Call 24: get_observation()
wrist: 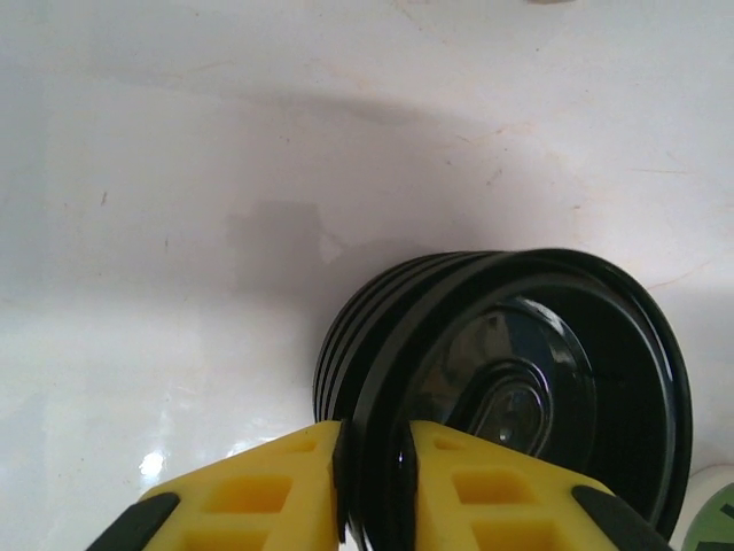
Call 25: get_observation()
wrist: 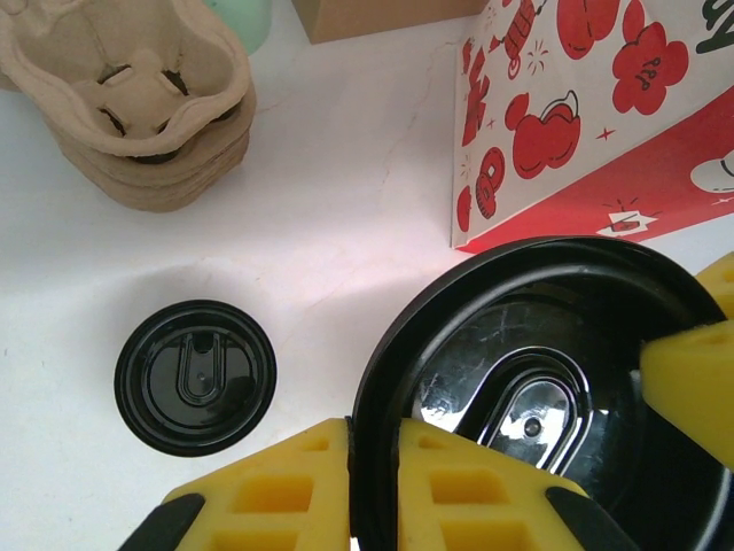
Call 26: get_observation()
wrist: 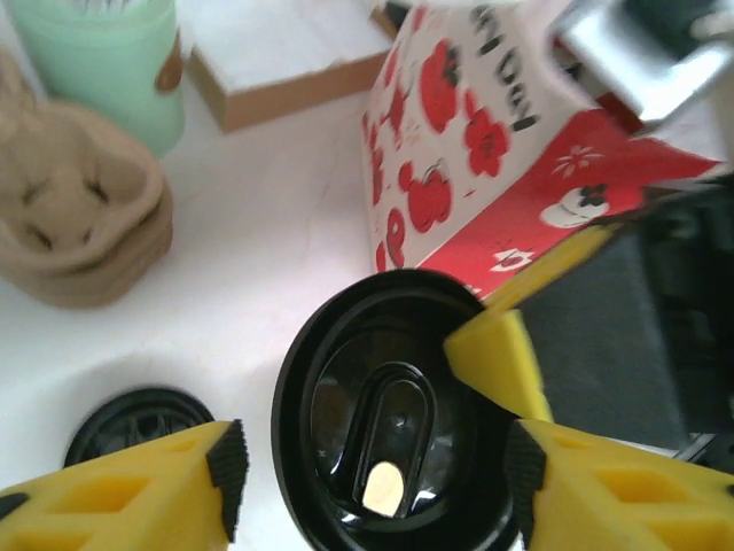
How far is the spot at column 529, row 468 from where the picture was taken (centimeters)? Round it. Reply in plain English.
Depth: 8 centimeters.
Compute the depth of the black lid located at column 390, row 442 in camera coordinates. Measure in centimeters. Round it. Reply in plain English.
15 centimeters, roughly.
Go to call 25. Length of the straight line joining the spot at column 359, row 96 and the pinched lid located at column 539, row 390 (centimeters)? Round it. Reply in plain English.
About 35 centimeters.
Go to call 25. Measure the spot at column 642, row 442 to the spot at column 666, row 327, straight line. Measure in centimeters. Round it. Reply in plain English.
Around 3 centimeters, point to point.
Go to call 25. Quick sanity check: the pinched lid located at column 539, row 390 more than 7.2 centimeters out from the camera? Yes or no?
yes
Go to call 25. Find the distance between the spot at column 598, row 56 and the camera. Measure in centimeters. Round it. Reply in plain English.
That's 23 centimeters.
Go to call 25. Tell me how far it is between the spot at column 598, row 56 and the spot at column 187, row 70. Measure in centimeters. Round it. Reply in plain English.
Best guess: 23 centimeters.
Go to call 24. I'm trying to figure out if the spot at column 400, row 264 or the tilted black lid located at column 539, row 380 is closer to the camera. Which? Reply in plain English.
The tilted black lid located at column 539, row 380.
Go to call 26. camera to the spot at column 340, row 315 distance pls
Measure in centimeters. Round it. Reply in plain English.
Around 13 centimeters.
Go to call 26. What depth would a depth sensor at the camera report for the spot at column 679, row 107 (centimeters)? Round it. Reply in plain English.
11 centimeters or so.
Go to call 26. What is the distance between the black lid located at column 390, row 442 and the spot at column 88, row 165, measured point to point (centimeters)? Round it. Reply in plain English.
approx 28 centimeters
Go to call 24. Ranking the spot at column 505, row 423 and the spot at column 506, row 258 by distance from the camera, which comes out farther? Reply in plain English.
The spot at column 505, row 423, I'd say.
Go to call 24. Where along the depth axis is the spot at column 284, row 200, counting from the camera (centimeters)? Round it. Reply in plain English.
15 centimeters, roughly.
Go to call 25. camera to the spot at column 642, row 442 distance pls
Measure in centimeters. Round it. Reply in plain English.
It's roughly 11 centimeters from the lens.
